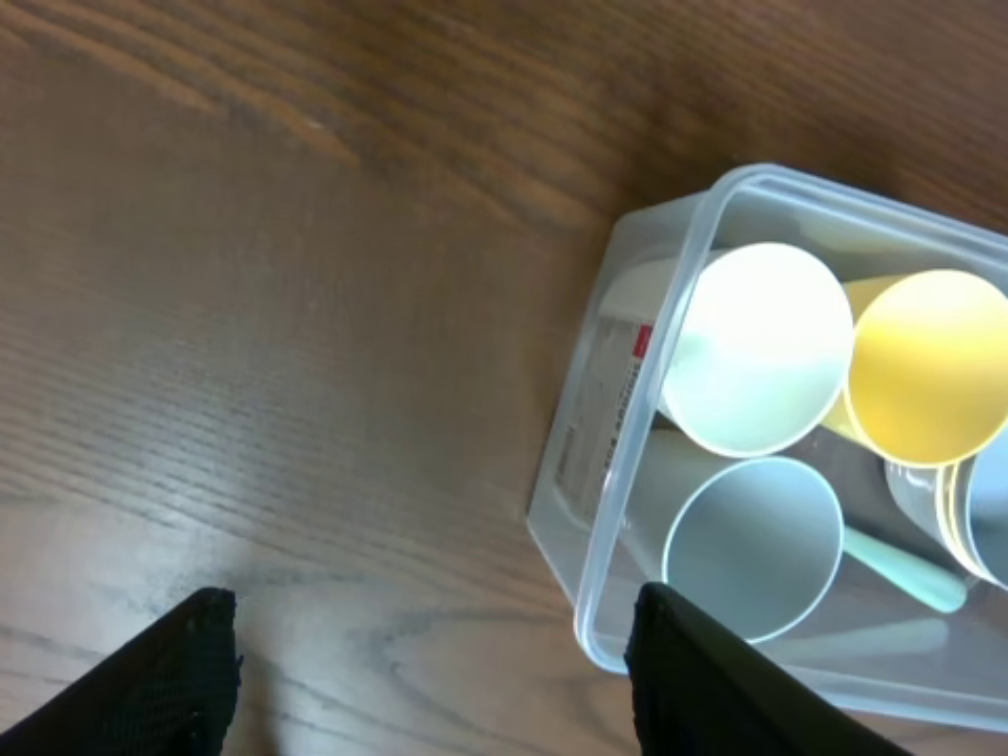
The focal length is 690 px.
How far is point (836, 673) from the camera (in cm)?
29.1
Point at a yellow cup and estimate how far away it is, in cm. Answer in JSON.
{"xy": [925, 408], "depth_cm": 27.0}
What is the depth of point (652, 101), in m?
0.311
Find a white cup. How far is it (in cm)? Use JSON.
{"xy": [733, 521], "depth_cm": 29.2}
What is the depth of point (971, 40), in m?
0.331
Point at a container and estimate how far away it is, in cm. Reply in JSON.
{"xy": [975, 668], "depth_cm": 34.5}
